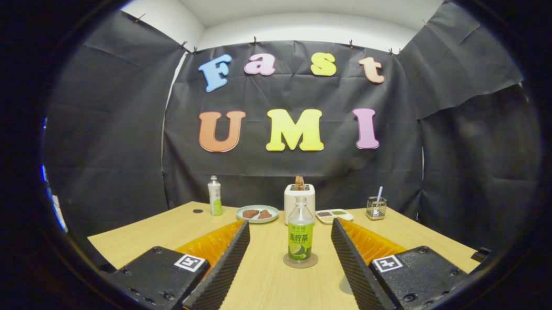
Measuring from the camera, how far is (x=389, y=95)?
2.837 feet

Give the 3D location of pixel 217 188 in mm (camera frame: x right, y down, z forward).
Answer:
(-263, 169, 702)

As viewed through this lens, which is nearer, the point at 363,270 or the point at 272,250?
the point at 363,270

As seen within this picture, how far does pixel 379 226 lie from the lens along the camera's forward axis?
499mm

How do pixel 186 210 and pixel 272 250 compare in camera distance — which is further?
pixel 186 210

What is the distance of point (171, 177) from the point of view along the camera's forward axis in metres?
0.91

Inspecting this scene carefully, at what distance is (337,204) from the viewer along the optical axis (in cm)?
87.5

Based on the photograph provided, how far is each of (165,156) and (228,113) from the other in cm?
51.7

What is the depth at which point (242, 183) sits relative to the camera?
0.92 metres

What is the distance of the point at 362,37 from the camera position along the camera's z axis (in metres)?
0.91

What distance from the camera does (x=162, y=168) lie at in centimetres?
89.7

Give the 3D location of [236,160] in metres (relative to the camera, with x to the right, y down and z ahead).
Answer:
(-0.228, 0.035, 0.940)

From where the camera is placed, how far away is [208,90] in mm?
977

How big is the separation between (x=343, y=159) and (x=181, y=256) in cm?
93.0

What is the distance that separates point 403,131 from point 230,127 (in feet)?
3.59

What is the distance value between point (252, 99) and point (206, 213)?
76.4 centimetres

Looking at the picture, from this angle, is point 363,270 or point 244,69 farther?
point 244,69

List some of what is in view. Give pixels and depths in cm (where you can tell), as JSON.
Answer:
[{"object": "plate", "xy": [257, 213], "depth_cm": 74.8}, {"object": "round brown coaster", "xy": [300, 262], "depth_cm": 33.1}, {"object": "white toaster", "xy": [290, 197], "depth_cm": 61.0}, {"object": "clear bottle", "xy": [300, 236]}, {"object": "wire holder", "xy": [376, 207]}, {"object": "small divided tray", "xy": [334, 216]}]
